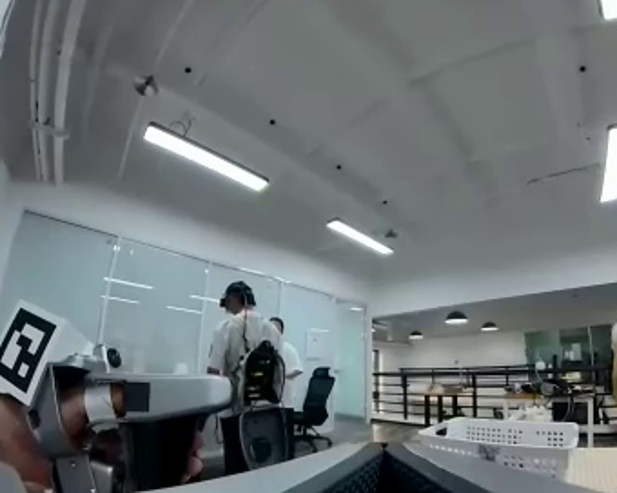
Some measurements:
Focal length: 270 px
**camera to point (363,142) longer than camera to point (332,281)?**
no

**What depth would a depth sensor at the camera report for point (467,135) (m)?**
2.71 m

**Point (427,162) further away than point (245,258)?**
no

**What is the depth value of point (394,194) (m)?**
3.95 m

